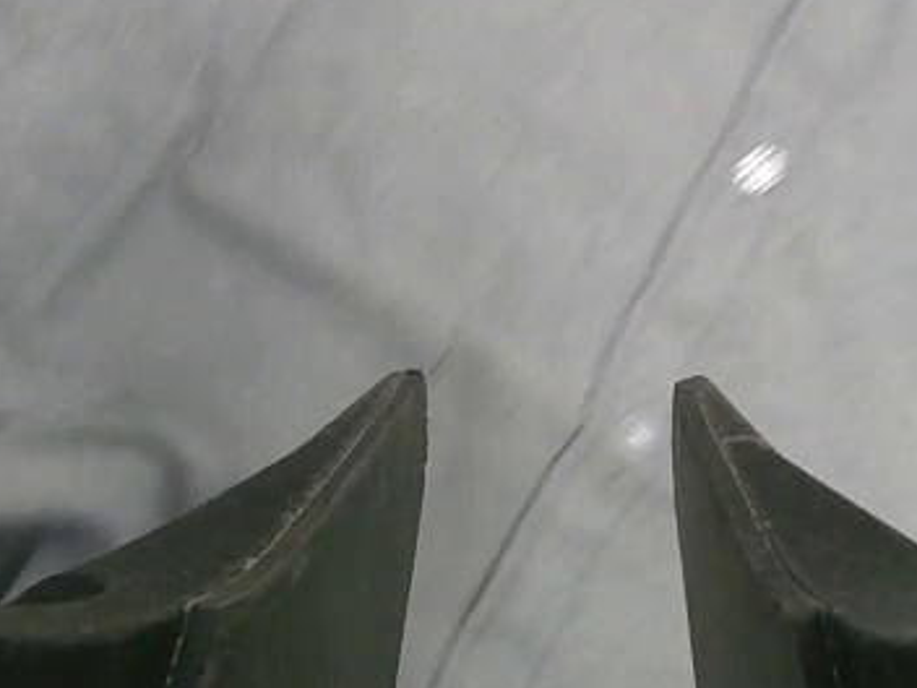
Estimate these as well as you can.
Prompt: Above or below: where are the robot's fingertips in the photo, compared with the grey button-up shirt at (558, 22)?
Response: below

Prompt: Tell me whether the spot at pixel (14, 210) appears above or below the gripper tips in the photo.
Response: above

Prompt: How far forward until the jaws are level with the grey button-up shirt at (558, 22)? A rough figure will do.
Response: 14 cm

